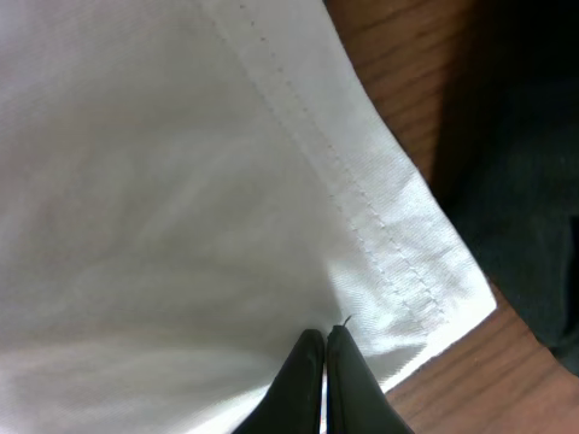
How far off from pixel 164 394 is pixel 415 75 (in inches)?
3.67

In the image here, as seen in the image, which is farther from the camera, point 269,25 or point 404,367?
point 404,367

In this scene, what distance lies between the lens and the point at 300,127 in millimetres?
83

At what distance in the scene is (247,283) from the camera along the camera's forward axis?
3.56 inches

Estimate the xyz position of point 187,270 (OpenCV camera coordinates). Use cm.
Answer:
(-2.2, 1.2, 8.7)

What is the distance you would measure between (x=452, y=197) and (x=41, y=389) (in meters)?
0.10

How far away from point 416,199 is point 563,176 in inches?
1.21

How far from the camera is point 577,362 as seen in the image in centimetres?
11.4

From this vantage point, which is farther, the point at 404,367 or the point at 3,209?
the point at 404,367

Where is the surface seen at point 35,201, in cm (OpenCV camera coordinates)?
(-4.8, -0.3, 7.8)

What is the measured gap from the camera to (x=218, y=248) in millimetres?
87

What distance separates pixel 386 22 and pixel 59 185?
0.07 meters

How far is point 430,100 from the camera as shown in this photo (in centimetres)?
8.8

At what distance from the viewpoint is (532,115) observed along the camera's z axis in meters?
0.07

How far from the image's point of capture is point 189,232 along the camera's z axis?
8.5cm

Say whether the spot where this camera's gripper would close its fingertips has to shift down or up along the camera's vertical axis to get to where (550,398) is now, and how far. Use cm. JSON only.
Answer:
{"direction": "down", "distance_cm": 3.1}

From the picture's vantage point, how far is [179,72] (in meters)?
0.08

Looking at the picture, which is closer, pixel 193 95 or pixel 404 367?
pixel 193 95

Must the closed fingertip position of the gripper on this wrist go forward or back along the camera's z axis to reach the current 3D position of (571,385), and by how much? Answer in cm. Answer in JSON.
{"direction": "forward", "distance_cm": 3.8}

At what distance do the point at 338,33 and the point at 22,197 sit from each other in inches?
2.70

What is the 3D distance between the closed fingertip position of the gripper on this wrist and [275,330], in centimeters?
1.3

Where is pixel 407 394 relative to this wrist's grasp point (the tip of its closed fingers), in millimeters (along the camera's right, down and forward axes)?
(26, 18, 17)

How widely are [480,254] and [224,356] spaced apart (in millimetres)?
69

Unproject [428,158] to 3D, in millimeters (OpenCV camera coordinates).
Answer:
(34, -14, 92)

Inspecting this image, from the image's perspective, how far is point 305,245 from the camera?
90 mm
